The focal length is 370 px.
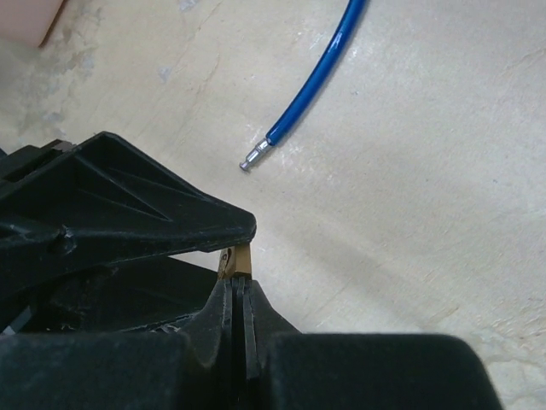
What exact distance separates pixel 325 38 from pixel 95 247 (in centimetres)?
26.1

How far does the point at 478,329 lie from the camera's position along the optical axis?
0.856 ft

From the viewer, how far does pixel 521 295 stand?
0.832ft

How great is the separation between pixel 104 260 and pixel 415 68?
10.14 inches

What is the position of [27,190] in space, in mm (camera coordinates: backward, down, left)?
(-122, -5, 85)

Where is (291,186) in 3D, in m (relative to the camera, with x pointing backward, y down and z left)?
(-0.311, -0.015, -0.014)

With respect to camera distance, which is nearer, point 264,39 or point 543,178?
point 543,178

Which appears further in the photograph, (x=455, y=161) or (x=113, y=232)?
(x=455, y=161)

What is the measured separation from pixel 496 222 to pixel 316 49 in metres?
0.19

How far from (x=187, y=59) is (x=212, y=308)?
313mm

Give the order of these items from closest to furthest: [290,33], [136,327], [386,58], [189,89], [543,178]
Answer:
[136,327], [543,178], [386,58], [290,33], [189,89]

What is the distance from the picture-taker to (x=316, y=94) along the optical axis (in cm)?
30.8

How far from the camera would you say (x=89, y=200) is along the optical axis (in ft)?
0.47

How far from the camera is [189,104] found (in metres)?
0.35

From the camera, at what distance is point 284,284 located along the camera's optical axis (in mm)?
308

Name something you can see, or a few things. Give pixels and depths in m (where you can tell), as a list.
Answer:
- blue cable (314, 81)
- padlock (241, 259): 0.157 m

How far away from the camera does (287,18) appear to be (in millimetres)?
320

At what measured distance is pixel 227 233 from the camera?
15.4cm
